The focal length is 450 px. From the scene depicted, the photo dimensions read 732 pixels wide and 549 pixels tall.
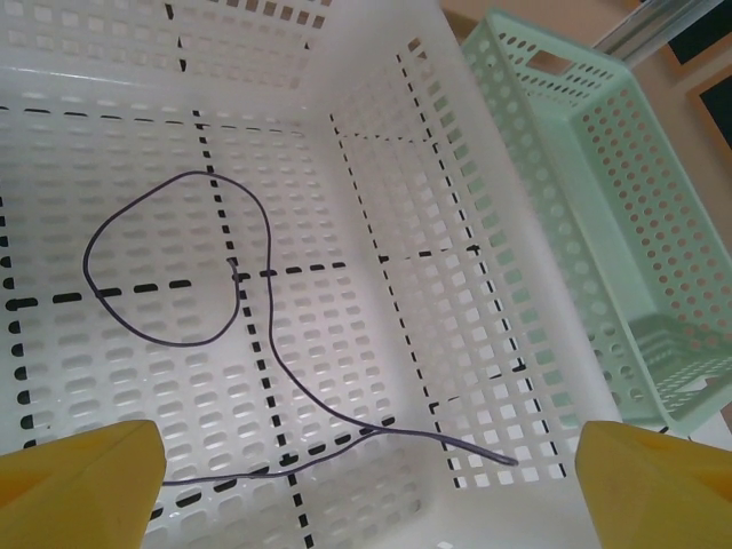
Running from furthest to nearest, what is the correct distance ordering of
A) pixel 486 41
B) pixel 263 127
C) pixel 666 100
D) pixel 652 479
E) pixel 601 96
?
pixel 666 100
pixel 601 96
pixel 486 41
pixel 263 127
pixel 652 479

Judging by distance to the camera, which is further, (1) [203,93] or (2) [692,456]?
(1) [203,93]

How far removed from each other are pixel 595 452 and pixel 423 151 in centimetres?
20.8

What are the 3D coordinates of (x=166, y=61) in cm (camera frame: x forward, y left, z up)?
(25.2, 11.1, 12.2)

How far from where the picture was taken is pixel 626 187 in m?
0.505

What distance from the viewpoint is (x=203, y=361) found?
0.216m

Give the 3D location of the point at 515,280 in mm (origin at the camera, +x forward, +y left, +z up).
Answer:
(231, -77, -2)

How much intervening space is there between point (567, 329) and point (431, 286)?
0.084 m

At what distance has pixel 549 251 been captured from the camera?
223mm

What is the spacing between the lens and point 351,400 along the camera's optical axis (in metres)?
0.251

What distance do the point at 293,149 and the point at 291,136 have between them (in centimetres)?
1.0

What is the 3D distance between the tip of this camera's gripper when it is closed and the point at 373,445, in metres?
0.165

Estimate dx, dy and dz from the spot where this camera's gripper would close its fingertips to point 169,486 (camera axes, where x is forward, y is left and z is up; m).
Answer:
(0.096, 0.083, -0.054)

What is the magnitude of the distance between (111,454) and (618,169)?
56.6cm

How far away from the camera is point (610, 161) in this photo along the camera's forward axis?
515 millimetres

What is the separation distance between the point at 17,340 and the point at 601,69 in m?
0.546

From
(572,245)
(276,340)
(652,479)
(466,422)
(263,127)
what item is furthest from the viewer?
(572,245)

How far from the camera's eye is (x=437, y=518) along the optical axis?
0.256 metres

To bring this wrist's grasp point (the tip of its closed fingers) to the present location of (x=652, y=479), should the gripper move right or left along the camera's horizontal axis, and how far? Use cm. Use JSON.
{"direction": "right", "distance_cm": 4.4}

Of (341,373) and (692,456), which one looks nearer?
(692,456)

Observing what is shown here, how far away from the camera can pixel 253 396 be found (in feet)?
0.729

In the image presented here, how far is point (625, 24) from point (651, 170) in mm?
201

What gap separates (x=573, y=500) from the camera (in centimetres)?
20.8

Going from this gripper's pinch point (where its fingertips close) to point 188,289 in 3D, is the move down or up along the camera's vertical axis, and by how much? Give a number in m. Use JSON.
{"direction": "up", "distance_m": 0.028}

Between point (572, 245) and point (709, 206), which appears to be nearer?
point (572, 245)

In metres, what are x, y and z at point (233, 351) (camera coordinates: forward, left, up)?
(0.225, 0.065, -0.037)

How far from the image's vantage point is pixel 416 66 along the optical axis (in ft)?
0.859
